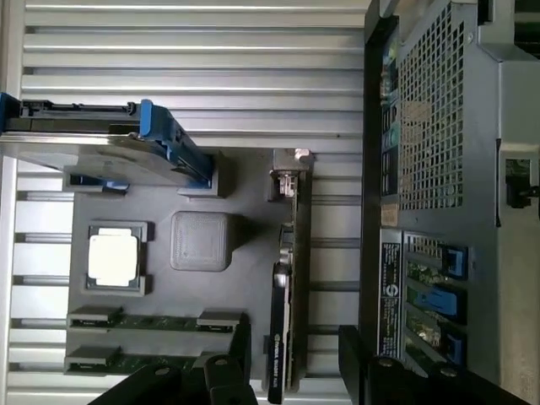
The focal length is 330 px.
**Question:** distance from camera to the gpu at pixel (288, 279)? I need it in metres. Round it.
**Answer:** About 0.22 metres from the camera.

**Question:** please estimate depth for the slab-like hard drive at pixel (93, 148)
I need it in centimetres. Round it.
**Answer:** About 17 centimetres from the camera.

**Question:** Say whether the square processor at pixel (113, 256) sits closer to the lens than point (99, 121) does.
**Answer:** no

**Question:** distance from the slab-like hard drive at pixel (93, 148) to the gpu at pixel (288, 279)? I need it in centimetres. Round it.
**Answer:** It comes to 14 centimetres.

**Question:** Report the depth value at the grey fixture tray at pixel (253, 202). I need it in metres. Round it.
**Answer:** About 0.30 metres.

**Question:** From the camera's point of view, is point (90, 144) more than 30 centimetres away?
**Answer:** no

